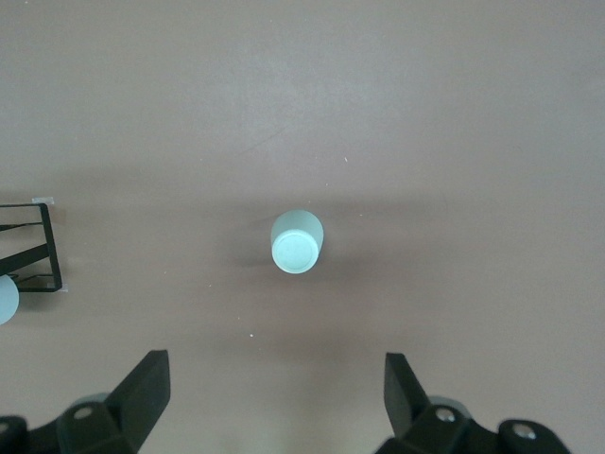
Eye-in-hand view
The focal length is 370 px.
which nearer pixel <486, 123> vs pixel <299, 388>: Pixel <486, 123>
deeper of pixel <562, 97> and pixel <25, 392>: Pixel <25, 392>
pixel <520, 136> distance from viewpoint: 491 millimetres
